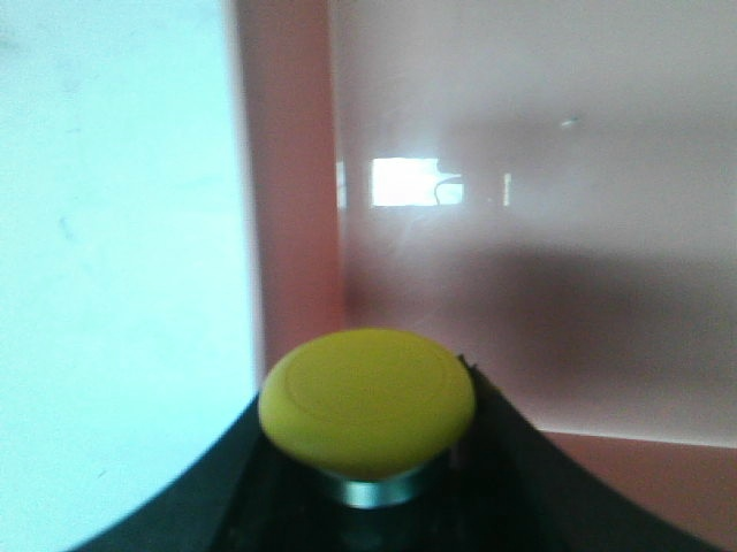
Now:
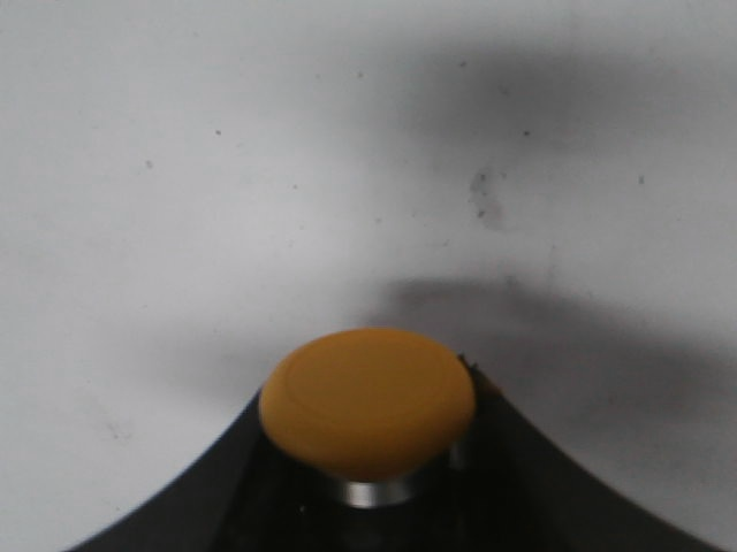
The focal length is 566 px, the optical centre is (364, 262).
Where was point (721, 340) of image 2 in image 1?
[190, 285]
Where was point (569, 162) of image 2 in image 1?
[107, 205]
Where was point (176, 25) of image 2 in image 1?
out of view
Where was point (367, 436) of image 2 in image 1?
moved
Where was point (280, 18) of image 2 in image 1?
out of view
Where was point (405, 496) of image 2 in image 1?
moved
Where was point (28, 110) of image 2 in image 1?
out of view
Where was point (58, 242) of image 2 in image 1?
out of view
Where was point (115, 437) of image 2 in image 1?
out of view
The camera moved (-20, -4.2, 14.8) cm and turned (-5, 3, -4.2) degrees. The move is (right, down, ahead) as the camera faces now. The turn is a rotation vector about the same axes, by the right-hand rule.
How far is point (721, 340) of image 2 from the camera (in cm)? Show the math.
Match in image 1: (190, 285)
Lens distortion: small
With the camera's turn undone = (190, 285) rotated by (5, -3, 4.2) degrees = (157, 221)
Disparity in x = 157 − 721 = -564 px
Pixels from centre = 157 − 364 = -207 px
Depth = (focal length × move right − pixels from centre × move ahead) ÷ disparity = (566 × (-20) − (-207) × 14.8) ÷ (-564) = (-11320 − (-3063.6)) ÷ (-564) = -8256.4 ÷ (-564) = 14.6 cm
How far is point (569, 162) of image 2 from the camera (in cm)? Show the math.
Match in image 1: (107, 205)
Lens distortion: small
With the camera's turn undone = (107, 205) rotated by (5, -3, 4.2) degrees = (73, 132)
Disparity in x = 73 − 569 = -496 px
Pixels from centre = 73 − 364 = -291 px
Depth = (focal length × move right − pixels from centre × move ahead) ÷ disparity = (566 × (-20) − (-291) × 14.8) ÷ (-496) = (-11320 − (-4306.8)) ÷ (-496) = -7013.2 ÷ (-496) = 14.1 cm
